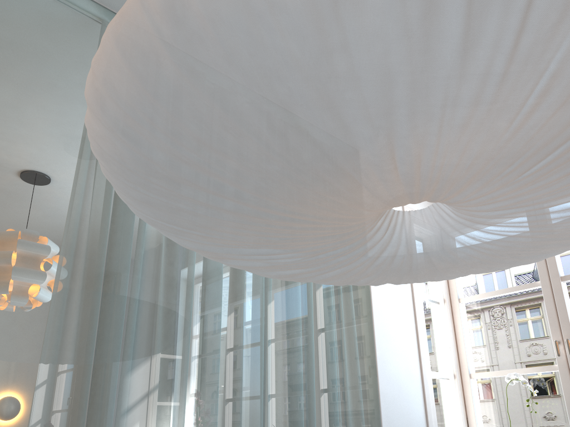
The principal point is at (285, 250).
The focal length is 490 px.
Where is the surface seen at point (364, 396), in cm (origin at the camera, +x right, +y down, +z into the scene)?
(43, 79, 265)

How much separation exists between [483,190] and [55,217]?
1448 millimetres

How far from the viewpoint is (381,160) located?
0.83 metres

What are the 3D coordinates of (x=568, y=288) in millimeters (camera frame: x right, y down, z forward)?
(31504, 4275, 54788)

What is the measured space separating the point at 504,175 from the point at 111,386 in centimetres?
145

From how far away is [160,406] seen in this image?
1.83m

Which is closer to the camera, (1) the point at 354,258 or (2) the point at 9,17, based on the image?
(1) the point at 354,258

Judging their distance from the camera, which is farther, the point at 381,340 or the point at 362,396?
the point at 381,340

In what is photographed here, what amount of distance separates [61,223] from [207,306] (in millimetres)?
670

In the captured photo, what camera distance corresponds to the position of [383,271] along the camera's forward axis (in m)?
1.38

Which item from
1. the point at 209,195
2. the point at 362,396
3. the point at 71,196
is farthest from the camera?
the point at 362,396

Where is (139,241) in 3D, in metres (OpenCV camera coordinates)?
(-0.58, -0.04, 1.96)

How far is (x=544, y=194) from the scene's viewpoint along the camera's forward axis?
3.12ft

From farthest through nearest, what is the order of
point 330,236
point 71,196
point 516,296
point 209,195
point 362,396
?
point 516,296, point 362,396, point 71,196, point 330,236, point 209,195

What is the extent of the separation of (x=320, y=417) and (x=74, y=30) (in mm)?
2032

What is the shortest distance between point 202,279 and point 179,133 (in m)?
1.34

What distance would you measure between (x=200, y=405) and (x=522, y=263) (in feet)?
4.22

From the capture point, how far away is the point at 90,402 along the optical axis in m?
1.66

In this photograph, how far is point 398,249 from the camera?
128cm

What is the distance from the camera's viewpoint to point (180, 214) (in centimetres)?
110

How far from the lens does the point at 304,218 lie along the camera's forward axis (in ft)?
3.39

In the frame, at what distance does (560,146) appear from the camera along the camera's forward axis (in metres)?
0.80

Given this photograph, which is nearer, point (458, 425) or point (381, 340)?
point (381, 340)
